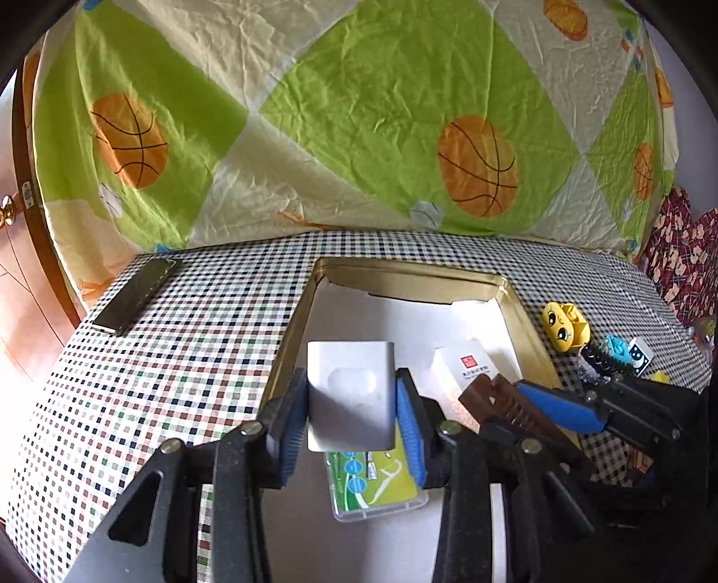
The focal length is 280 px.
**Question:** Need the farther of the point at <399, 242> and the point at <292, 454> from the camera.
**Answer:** The point at <399, 242> is more distant.

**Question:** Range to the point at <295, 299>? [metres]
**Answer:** The depth is 0.296 m.

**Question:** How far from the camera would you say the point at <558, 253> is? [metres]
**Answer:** Its depth is about 0.430 m.

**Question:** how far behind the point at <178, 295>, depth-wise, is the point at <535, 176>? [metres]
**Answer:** About 0.048 m further away.

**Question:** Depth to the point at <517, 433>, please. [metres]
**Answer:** Roughly 0.072 m.

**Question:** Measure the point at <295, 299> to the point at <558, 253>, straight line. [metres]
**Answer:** 0.505 m or so.

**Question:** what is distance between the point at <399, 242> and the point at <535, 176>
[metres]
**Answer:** I get 0.271 m.

